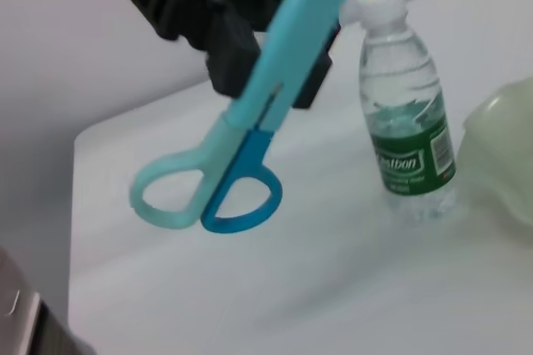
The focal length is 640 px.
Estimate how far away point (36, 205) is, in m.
0.863
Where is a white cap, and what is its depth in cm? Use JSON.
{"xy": [383, 5], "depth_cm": 41.7}
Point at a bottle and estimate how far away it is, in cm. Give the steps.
Position in the image: (401, 94)
Endpoints: (363, 112), (440, 92)
Span in the image = sqrt((440 - 363)**2 + (112 - 92)**2) = 80 px
Physical span ~ 5.7 cm
Depth = focal length * physical span / span in the image = 640 * 5.7 / 80 = 45.6 cm
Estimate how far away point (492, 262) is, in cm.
45.3
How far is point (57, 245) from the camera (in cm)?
90.1
